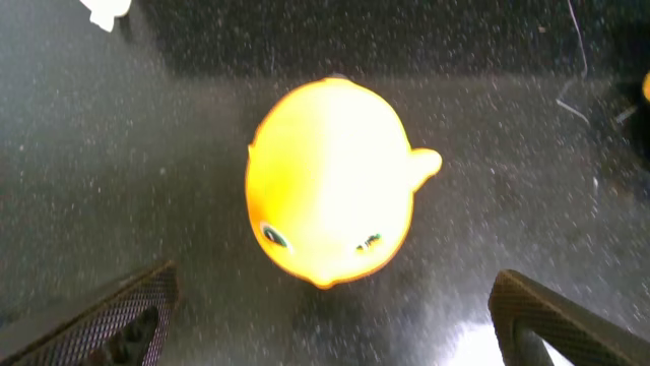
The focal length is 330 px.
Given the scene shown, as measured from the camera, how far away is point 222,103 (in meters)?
0.262

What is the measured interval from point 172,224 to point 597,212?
284 millimetres

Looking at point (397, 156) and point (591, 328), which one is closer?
point (591, 328)

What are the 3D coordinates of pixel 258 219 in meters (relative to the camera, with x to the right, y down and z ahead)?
(-0.019, 0.011, 0.104)

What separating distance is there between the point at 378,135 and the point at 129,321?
81 millimetres

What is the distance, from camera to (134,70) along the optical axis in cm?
28.2

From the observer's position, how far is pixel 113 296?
0.075 m

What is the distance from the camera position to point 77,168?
26.5 cm

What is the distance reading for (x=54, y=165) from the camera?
269 millimetres

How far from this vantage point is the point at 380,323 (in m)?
0.204

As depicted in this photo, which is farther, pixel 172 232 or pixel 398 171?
pixel 172 232

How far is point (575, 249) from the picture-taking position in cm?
20.0

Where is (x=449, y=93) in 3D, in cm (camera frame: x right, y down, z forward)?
(9.6, -6.6, 23.8)

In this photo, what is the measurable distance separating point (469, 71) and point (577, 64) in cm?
7.2

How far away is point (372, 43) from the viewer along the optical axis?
0.258m

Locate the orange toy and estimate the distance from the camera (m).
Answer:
[331,193], 0.092 m

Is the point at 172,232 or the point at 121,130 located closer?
the point at 172,232

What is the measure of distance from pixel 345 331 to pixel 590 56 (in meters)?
0.253
